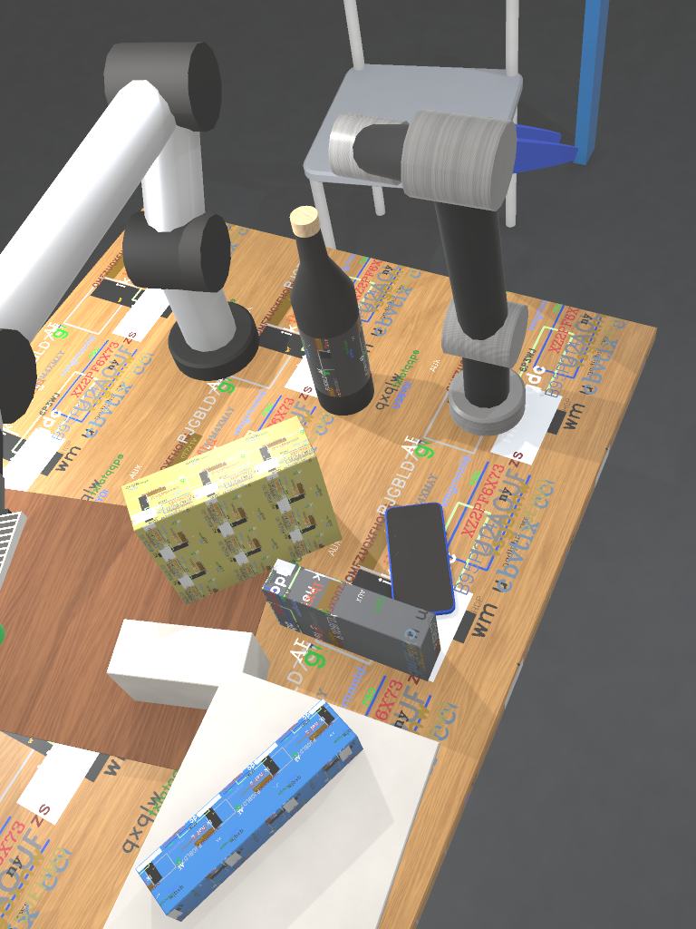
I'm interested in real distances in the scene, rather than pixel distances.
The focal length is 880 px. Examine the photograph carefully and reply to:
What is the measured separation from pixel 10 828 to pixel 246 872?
0.37 m

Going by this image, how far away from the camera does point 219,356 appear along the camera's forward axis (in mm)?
1196

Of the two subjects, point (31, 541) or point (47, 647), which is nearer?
point (47, 647)

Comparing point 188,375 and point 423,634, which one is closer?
point 423,634

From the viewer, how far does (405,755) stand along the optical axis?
2.327 ft

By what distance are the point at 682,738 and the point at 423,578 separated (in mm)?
926

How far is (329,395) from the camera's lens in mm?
1122

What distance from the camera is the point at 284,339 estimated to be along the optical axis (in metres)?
1.24

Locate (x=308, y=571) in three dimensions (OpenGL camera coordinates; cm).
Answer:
(-4.1, -11.2, -92.6)

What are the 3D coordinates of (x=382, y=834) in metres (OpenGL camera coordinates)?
(0.027, -0.284, -0.679)

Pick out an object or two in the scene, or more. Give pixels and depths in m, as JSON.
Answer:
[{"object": "bottle", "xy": [329, 322], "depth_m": 1.008}]

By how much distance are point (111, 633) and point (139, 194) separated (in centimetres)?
208.7

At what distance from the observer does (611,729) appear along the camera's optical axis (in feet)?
5.49

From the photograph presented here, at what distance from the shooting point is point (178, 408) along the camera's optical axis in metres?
1.20

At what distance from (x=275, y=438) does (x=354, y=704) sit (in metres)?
0.29

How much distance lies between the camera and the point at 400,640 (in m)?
0.87

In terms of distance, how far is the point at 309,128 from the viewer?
2849 mm

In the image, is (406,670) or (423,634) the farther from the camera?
(406,670)
